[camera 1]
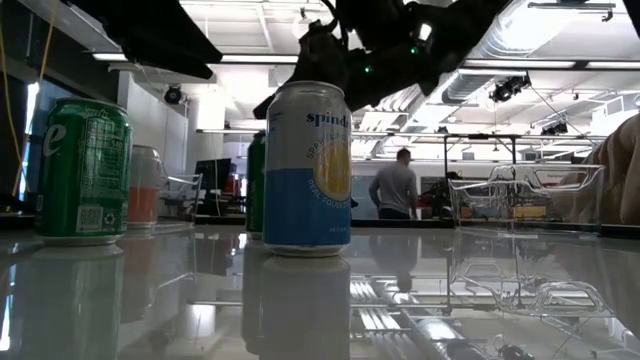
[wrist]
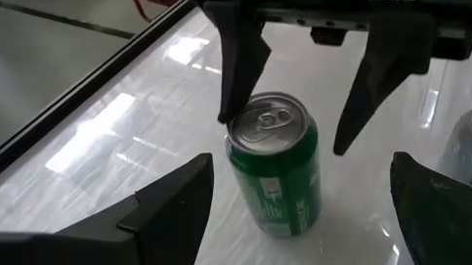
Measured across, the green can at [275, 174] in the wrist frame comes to 5.8 cm.
